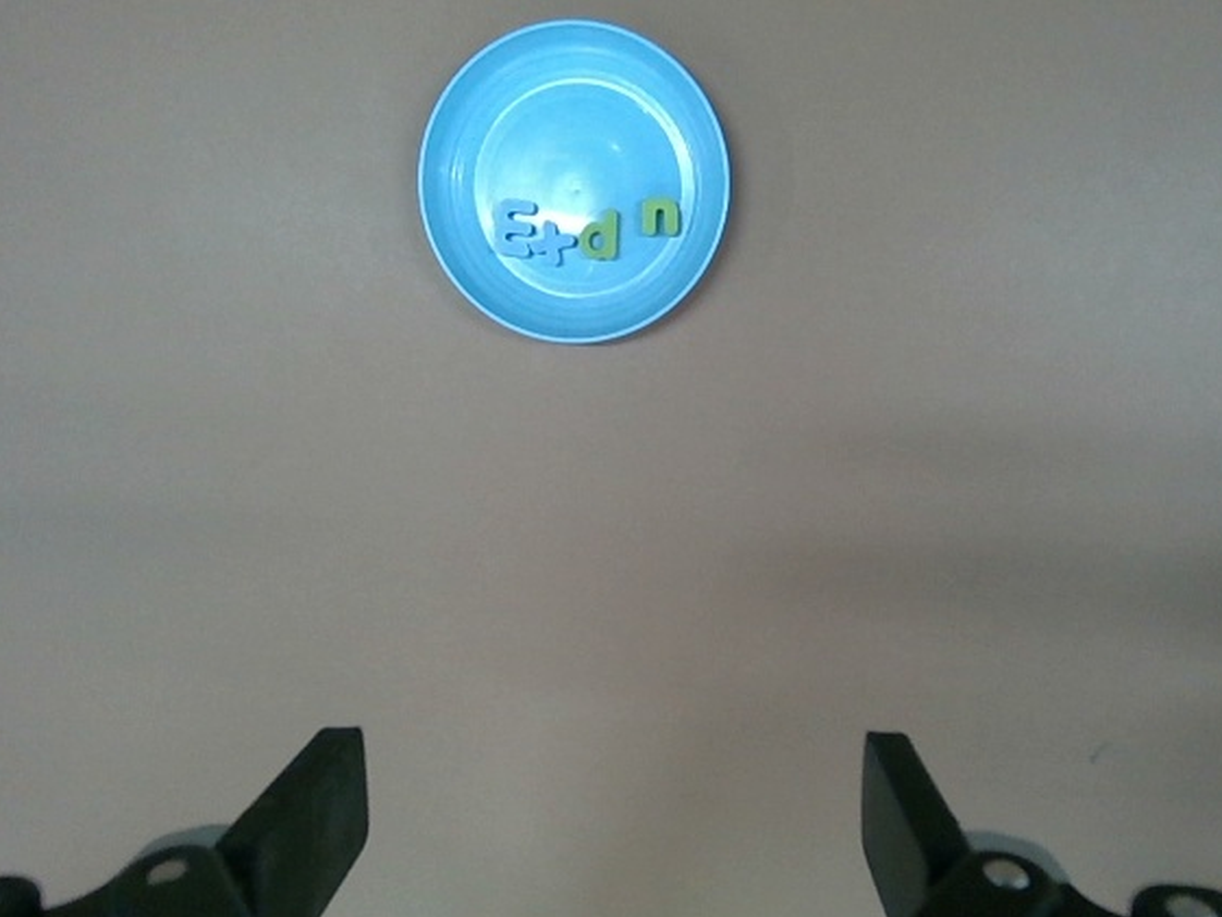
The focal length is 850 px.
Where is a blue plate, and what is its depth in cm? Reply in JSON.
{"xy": [576, 179], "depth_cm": 55.7}
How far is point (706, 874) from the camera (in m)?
0.640
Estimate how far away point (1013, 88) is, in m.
0.543
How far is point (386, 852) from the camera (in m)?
0.646
